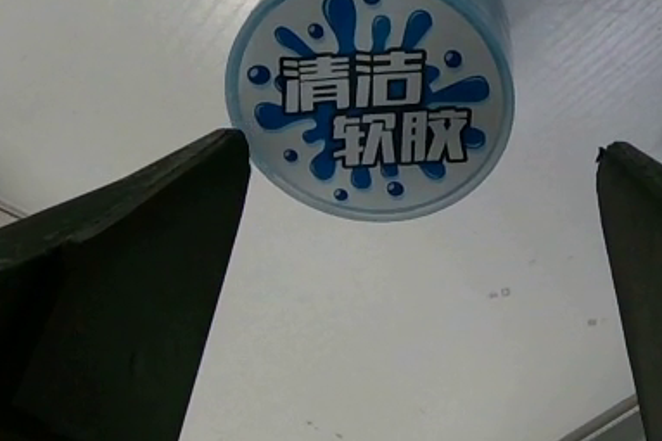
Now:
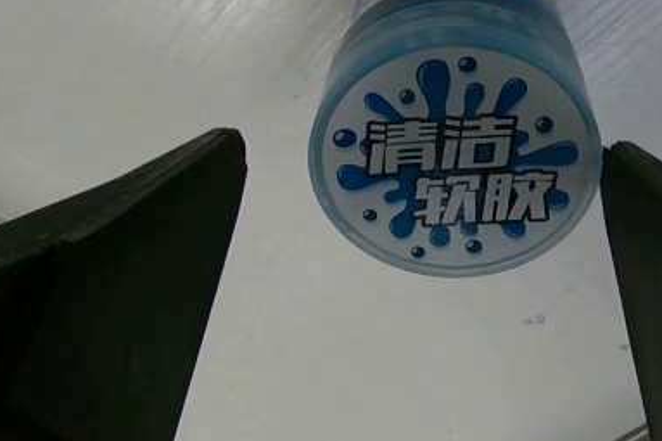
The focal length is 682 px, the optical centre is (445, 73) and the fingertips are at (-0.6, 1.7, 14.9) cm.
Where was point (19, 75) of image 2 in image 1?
out of view
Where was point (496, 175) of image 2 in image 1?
[411, 113]
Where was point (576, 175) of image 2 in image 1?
[489, 112]
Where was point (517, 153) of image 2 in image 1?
[429, 89]
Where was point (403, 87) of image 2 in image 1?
[311, 21]
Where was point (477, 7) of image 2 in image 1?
out of view
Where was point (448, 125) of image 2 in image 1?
[359, 60]
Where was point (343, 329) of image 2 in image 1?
[306, 300]
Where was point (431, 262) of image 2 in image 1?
[354, 205]
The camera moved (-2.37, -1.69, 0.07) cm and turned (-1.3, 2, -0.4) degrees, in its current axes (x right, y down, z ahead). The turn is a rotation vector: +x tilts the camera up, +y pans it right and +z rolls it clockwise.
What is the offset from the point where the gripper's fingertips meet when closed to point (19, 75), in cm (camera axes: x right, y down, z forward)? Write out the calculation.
Match in image 1: out of view, so can't triangulate
Depth by eye ≈ 21.5 cm
Right of the camera ≈ -13.6 cm
Down from the camera ≈ 0.0 cm
Offset = (right, down, depth) - fingertips = (-13.6, 0.0, 21.5) - (-0.6, 1.7, 14.9) = (-13.0, -1.7, 6.6) cm
Would closing now pinch that exact spot? no
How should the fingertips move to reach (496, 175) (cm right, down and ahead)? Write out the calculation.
Match in image 1: (411, 113)
Lens distortion: small
Corrected for the turn = (411, 113) rotated by (1.3, -2, 0.4) degrees = (387, 97)
Shift in x = 387 - 496 = -109 px
Pixels from centre = 387 - 445 = -58 px
Depth = (focal length × move right - pixels from centre × move ahead) / shift = (682 × (-2.37) - (-58) × 0.07) / (-109) = (-1616.34 - (-4.06)) / (-109) = -1612.28 / (-109) = 14.8 cm
Right of the camera = (x - centre x) × depth / focal length = (496 - 445) × 14.8 / 682 = 1.1 cm
Down from the camera = (y - centre y) × depth / focal length = (175 - 73) × 14.8 / 682 = 2.2 cm
Offset = (right, down, depth) - fingertips = (1.1, 2.2, 14.8) - (-0.6, 1.7, 14.9) = (1.7, 0.5, -0.1) cm
Would closing now pinch that exact spot? yes
